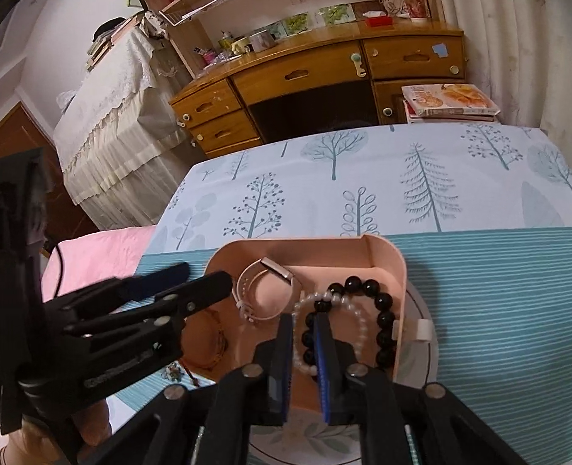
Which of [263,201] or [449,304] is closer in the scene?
[449,304]

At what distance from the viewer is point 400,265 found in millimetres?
168

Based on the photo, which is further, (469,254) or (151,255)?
(151,255)

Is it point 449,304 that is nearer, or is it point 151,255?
point 449,304

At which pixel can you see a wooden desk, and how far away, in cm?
[322,72], 74.5 cm

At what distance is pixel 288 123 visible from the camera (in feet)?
3.672

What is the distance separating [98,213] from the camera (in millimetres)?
1701

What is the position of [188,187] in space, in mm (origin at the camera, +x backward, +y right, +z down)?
(-449, -183, -87)

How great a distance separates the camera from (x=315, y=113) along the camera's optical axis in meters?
1.007

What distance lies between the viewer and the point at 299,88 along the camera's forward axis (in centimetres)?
81.8

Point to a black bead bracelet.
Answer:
(378,300)

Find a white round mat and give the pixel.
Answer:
(422, 313)

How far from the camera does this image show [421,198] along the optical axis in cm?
23.9

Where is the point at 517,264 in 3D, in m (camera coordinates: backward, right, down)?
(-0.155, 0.206, 0.023)

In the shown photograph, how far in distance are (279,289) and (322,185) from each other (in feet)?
0.464

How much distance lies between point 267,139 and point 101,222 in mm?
1729

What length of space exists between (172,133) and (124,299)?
1.190 metres

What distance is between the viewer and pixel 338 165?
319mm

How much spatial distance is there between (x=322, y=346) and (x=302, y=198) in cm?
23.3

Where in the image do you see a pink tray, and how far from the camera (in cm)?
(385, 244), 17.6 cm

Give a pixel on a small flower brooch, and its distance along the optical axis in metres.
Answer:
(173, 371), 0.221 metres

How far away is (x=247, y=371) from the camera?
71 mm

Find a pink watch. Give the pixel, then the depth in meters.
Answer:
(266,288), 0.245 meters
